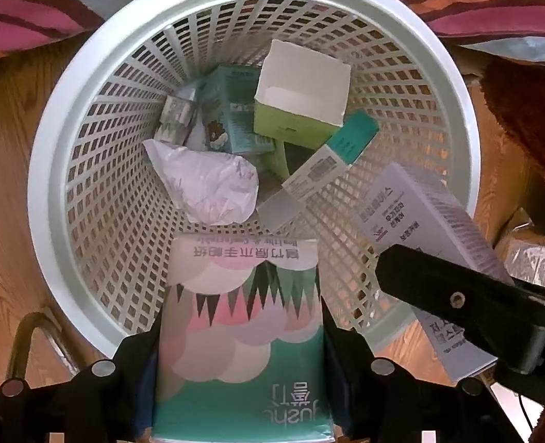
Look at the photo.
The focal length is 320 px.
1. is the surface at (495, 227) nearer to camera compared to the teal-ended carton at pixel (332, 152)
No.
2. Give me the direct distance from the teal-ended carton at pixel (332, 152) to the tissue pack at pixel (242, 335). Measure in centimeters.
14.7 cm.
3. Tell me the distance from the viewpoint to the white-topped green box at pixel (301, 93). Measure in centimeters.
17.7 cm.
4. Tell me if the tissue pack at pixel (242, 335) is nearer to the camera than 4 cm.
No.
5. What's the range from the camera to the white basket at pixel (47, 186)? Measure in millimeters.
102 mm.
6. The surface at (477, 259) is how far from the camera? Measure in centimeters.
9.2 cm.
